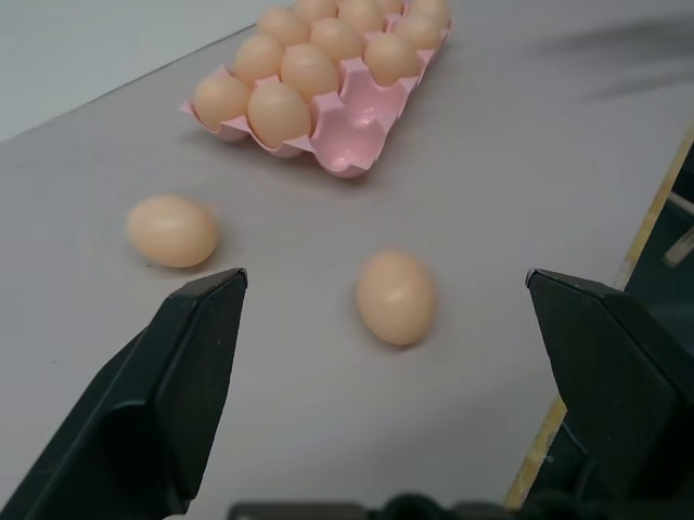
(1) Width of the egg at [396, 289] please. I need it in meters.
Solution: 0.038
(2) Give me the range from the camera to the egg at [396, 289]. I need it in meters.
Solution: 0.197
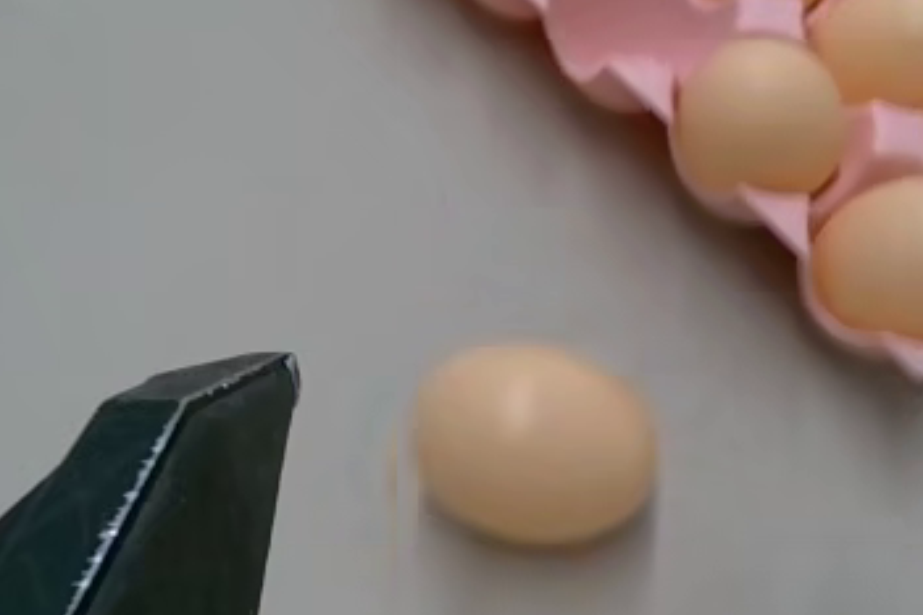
(3) Give me the range from the camera to the egg at [532, 440]. I need it in meters.
Solution: 0.190
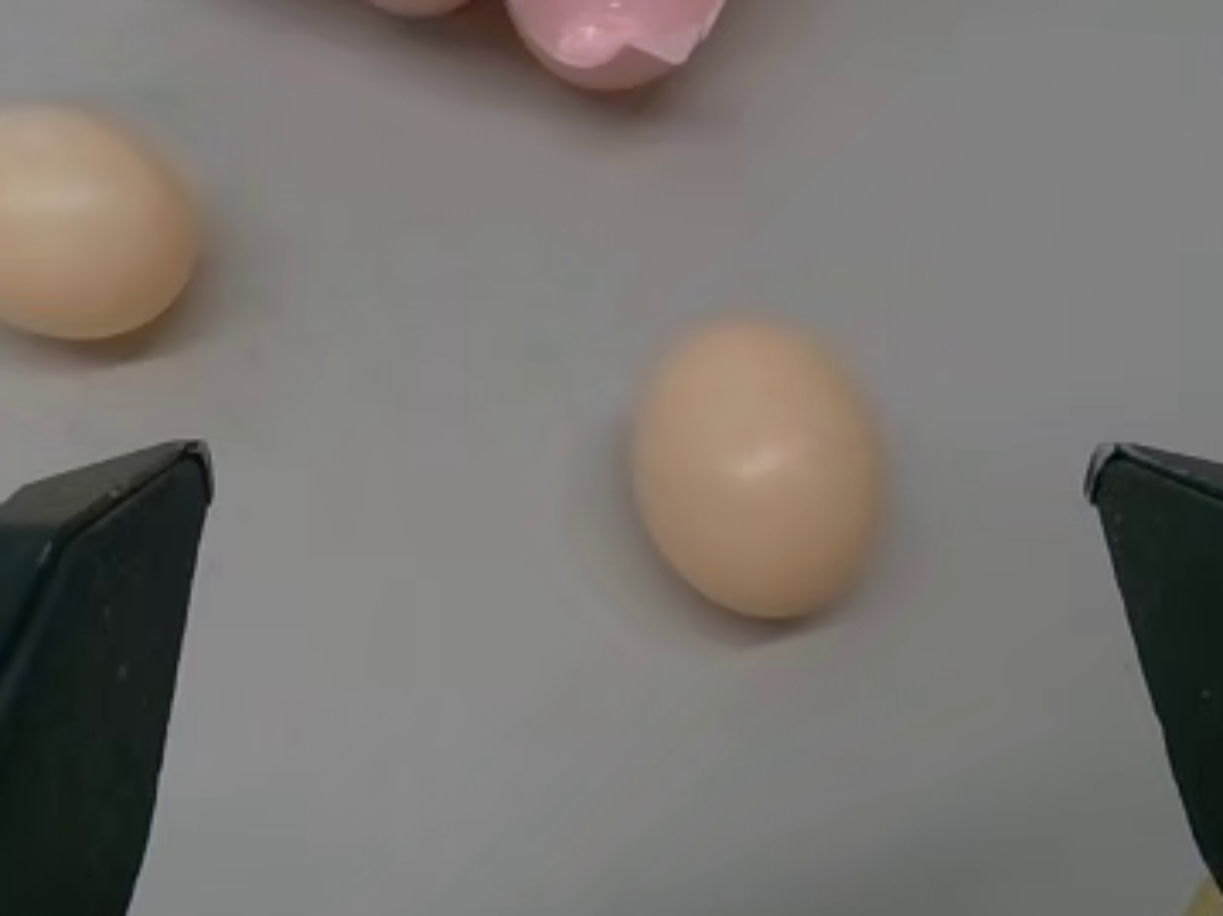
(4) Give me the range from the camera to the egg at [754, 434]. I need it in meters.
Solution: 0.196
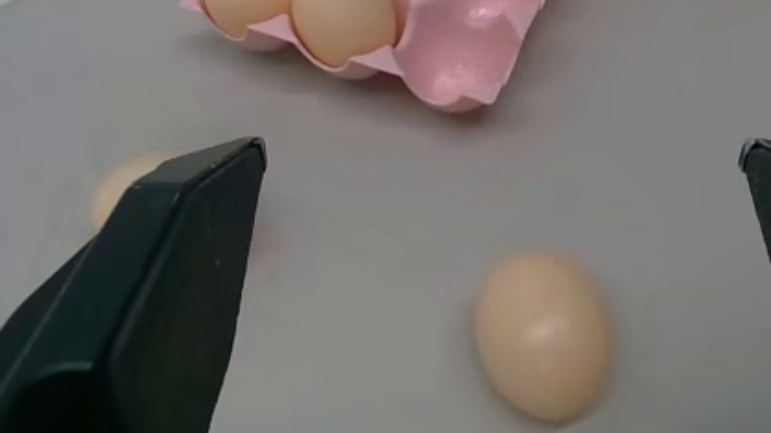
(5) Give me the range from the camera to the egg at [543, 325]. I need it in meters.
Solution: 0.194
